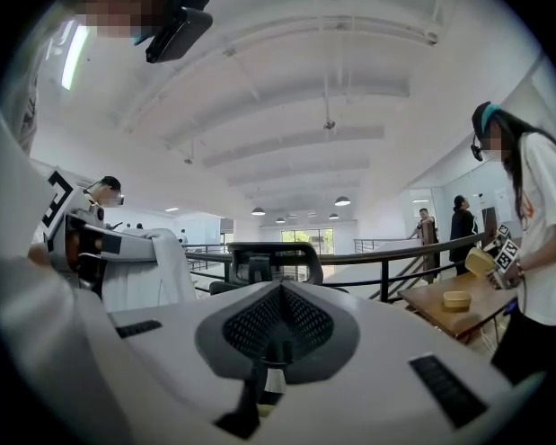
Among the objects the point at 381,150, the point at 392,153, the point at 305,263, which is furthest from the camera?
the point at 381,150

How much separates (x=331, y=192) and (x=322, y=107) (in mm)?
4214

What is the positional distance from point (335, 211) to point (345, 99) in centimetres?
555.6

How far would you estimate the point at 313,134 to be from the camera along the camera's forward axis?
3.123m

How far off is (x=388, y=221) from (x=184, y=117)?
6220 millimetres

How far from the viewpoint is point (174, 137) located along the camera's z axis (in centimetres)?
265.6

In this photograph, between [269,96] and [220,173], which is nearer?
[269,96]

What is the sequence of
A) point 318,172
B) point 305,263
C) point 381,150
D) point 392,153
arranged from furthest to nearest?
point 318,172, point 381,150, point 392,153, point 305,263

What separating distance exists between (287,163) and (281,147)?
0.916m

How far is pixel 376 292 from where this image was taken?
2.056 metres

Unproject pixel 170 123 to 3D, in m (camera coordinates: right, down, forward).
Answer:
(-2.494, -2.225, 2.183)

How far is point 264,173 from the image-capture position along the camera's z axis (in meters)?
4.942

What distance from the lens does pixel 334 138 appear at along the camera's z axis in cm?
314.9

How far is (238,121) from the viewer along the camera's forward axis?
262.1 centimetres

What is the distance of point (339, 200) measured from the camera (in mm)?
4235

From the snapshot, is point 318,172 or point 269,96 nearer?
point 269,96

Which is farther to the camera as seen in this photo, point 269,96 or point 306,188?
point 306,188

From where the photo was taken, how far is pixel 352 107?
2102 millimetres

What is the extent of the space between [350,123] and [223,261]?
3871mm

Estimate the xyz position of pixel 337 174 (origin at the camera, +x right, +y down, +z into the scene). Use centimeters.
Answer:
(224.9, -180.1, 470.6)

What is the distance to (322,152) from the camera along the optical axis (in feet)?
12.265

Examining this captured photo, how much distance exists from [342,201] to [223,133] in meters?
4.102

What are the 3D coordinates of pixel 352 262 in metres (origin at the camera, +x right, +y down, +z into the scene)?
(0.598, 0.324, 0.990)
